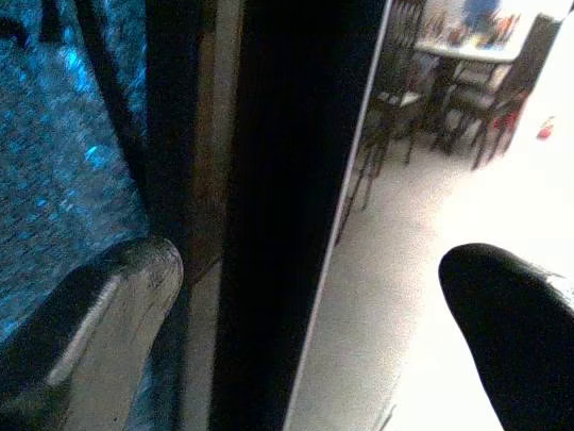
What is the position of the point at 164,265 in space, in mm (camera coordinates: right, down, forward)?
(-27, 11, 94)

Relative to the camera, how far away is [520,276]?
0.079 metres

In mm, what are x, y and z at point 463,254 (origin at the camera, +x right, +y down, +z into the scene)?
(40, 9, 99)

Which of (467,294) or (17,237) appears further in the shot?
(17,237)

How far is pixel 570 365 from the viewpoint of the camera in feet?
0.214

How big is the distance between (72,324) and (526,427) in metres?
0.075

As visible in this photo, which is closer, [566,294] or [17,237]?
[566,294]

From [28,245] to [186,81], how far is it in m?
0.111

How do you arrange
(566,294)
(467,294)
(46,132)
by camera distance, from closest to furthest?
1. (566,294)
2. (467,294)
3. (46,132)

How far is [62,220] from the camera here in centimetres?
18.1

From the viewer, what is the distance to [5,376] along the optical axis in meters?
0.054

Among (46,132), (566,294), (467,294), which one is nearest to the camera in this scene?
(566,294)

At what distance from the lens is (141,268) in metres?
0.080

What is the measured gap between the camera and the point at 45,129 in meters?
0.163

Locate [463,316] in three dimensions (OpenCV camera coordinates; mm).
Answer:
(39, 22, 96)

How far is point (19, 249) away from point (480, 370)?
0.180m

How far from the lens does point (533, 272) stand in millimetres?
78

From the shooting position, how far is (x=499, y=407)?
8.4cm

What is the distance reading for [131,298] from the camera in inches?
2.98

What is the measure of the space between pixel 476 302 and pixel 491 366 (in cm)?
1.3
